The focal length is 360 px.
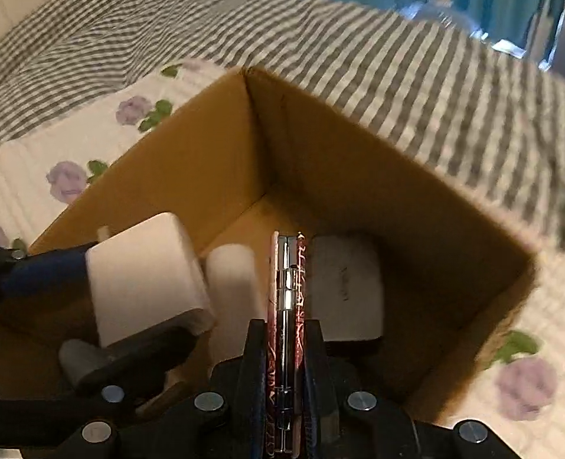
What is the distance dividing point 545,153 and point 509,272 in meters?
0.19

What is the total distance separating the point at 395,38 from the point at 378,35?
20 millimetres

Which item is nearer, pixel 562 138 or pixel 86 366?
pixel 86 366

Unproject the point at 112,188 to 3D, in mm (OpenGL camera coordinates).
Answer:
(-91, 22, -181)

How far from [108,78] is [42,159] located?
0.574 feet

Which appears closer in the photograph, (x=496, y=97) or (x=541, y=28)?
(x=496, y=97)

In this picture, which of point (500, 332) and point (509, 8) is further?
point (509, 8)

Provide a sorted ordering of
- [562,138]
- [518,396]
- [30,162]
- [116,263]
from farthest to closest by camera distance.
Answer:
[30,162], [562,138], [518,396], [116,263]

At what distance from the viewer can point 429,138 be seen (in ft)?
0.89

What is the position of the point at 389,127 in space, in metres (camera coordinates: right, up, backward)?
(0.089, 0.085, -0.285)

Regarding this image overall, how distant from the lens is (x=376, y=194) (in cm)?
17.8

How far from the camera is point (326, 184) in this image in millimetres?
214

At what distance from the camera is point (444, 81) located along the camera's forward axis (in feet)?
0.96

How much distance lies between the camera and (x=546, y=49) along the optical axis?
1.36m

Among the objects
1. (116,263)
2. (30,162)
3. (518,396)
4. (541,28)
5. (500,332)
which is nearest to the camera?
(500,332)

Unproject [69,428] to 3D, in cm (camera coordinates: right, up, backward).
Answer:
(-6.6, -6.1, -8.6)

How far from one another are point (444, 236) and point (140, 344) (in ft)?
0.46

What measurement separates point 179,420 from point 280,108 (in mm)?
169

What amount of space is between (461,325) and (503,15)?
2.06 m

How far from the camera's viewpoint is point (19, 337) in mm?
172

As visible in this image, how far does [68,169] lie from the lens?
0.30 meters

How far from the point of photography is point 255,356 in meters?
0.09

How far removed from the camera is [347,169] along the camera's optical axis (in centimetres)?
18.5
